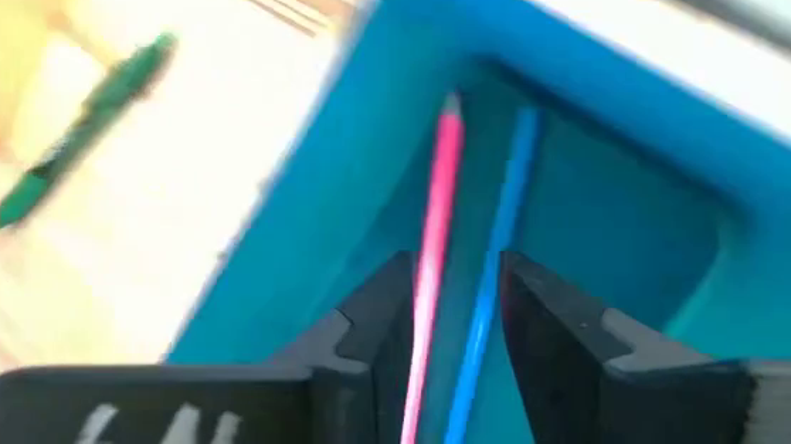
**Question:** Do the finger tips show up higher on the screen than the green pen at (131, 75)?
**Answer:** no

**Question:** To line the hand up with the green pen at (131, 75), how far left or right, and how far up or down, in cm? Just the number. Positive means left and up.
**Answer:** (14.1, 3.2)

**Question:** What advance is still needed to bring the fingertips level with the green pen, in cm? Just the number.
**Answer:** 11.5

